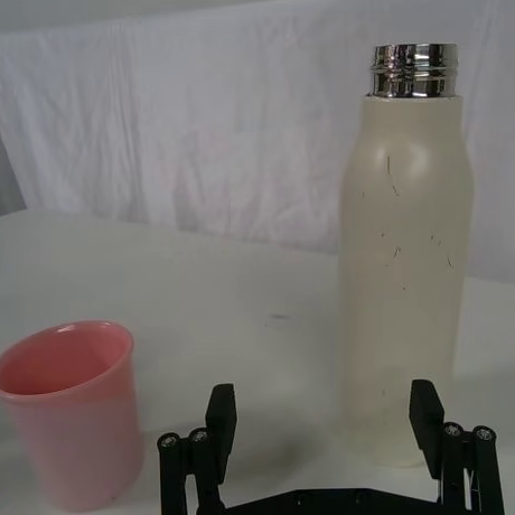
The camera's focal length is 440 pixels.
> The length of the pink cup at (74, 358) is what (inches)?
3.9 inches.
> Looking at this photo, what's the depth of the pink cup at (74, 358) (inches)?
Around 10.0 inches.
